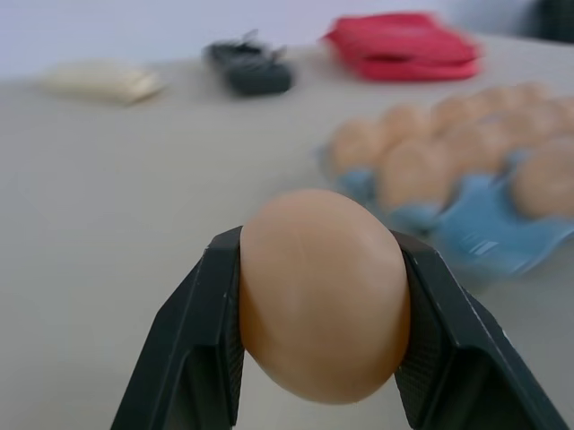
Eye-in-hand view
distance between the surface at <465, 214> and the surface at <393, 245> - 12 cm
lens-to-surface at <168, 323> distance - 6 cm
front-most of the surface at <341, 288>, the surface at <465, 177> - The surface at <341, 288>
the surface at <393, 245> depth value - 7 cm
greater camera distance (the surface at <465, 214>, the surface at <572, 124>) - The surface at <572, 124>
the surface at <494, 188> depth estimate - 19 cm
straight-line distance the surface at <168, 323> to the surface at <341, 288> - 3 cm
